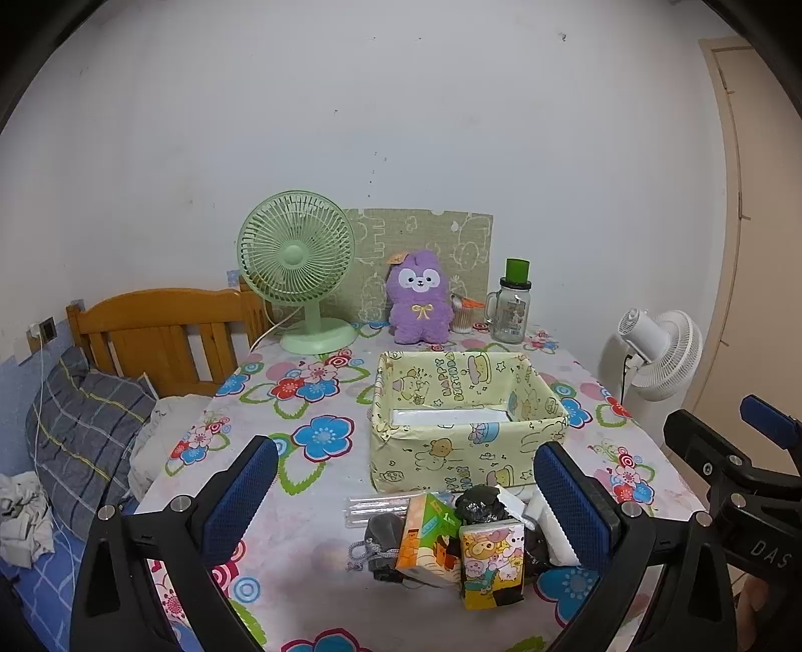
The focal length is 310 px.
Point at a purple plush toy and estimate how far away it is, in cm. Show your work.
Pixel: (420, 301)
Opposite edges: (389, 303), (451, 294)
Span in pixels = sqrt((451 - 389)**2 + (303 - 294)**2) = 63 px
Real span ~ 13.9 cm
Depth = focal length * real span / span in pixels = 310 * 13.9 / 63 = 68.4 cm
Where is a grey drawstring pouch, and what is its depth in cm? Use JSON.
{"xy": [384, 544], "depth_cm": 21.5}
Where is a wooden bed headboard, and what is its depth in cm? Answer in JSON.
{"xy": [161, 331], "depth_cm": 72.2}
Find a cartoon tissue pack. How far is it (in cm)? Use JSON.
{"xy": [494, 562], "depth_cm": 19.0}
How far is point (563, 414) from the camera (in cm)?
28.0
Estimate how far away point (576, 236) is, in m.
0.71
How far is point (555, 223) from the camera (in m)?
0.70
